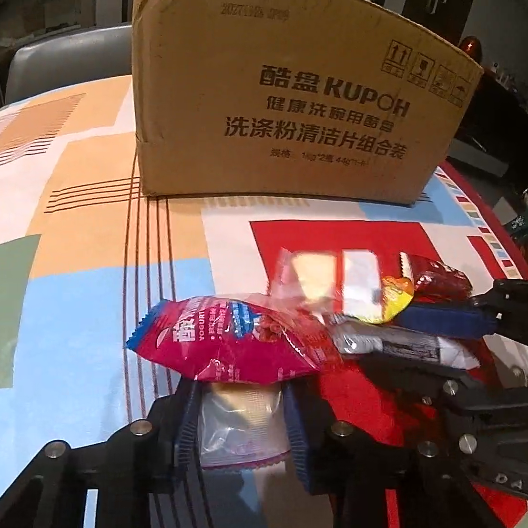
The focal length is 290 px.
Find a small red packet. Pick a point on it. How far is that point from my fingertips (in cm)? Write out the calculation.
Where the fingertips would meet: at (240, 376), depth: about 13.1 cm
Small red packet: at (206, 338), depth: about 9.9 cm
Forward = object depth - fingertip depth = 9.9 - 13.1 = -3.2 cm
Right of the fingertips: about -1.2 cm
Down from the fingertips: about -2.2 cm
Total distance = sqrt(forward^2 + right^2 + down^2) = sqrt((-3.2)^2 + (-1.2)^2 + (-2.2)^2) = 4.1 cm
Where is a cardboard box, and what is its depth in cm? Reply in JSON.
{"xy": [269, 84], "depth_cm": 12.6}
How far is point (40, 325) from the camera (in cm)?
12.9
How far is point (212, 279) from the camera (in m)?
0.158
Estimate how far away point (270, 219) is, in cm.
19.0
